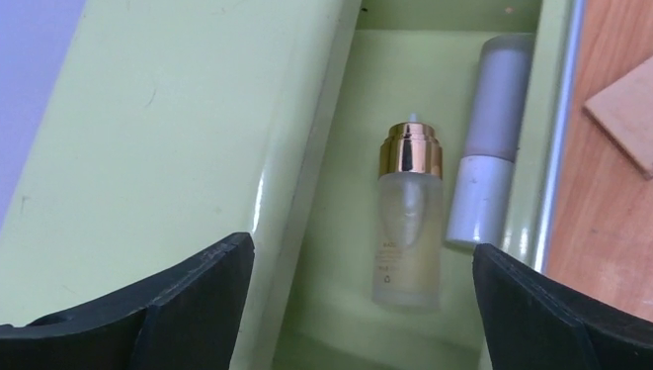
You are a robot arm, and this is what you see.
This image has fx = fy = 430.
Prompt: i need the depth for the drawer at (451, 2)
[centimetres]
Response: 24.5

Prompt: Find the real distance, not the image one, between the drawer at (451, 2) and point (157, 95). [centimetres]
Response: 17.0

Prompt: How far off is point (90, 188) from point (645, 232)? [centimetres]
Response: 31.7

